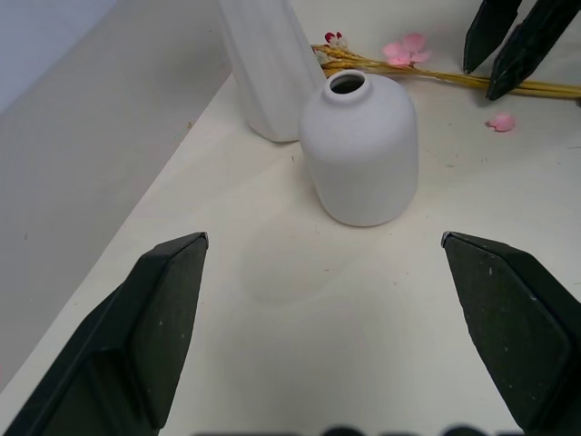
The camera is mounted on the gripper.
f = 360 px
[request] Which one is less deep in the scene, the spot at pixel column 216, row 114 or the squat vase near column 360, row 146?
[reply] squat vase near column 360, row 146
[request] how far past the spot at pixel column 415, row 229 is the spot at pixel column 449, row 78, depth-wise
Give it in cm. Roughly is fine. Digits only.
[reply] 4
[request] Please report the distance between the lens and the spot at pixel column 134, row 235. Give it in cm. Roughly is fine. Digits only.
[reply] 24
